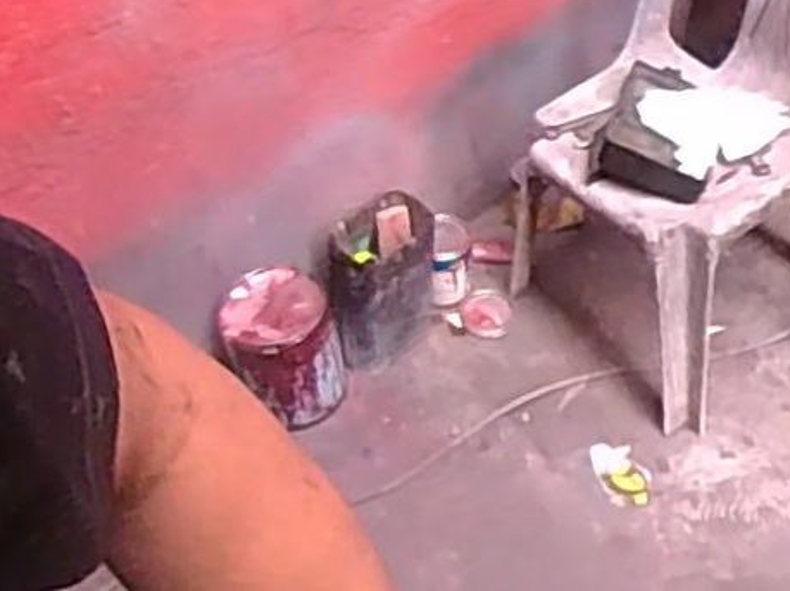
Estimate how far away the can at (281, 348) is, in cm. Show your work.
Edge pixels: (288, 266), (289, 429)
Physical span ≈ 24.7 cm
Span in pixels = √((289 - 288)² + (429 - 266)²) = 163 px
Focal length ≈ 1080 px
Distance from the camera = focal length × physical span / span in pixels = 1080 × 24.7 / 163 = 163.7 cm
